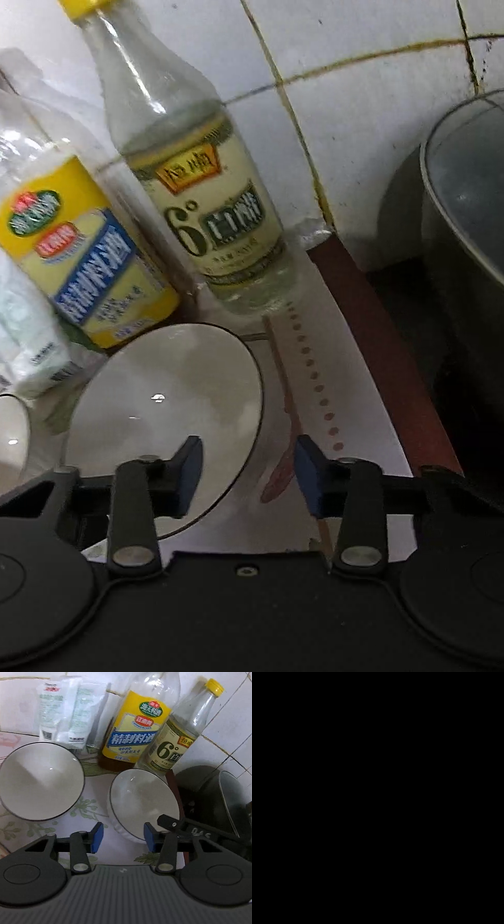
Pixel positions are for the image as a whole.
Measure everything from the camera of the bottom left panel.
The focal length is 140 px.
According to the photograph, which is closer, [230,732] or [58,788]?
[58,788]

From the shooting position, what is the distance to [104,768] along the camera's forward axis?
282 mm

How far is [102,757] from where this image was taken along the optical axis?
0.869 feet

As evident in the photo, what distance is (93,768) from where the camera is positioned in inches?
10.75

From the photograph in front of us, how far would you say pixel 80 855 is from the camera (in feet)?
0.231

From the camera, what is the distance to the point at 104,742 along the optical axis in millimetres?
250

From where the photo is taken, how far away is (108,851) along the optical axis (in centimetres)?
20.9

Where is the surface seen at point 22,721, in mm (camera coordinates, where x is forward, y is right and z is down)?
(217, -220, -162)

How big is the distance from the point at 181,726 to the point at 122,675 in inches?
5.29

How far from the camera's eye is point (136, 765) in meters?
0.323

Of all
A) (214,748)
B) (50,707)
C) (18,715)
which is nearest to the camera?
(50,707)

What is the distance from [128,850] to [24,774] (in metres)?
0.201

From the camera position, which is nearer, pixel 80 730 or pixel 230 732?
pixel 80 730

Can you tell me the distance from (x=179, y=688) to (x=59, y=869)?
0.262 m

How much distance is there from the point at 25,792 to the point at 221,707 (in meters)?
0.405

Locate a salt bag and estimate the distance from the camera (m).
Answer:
(66, 710), 0.191 m

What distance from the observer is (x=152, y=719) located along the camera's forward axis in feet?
0.646

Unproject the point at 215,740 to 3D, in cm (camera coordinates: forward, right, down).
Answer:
(29.9, 23.4, -14.5)
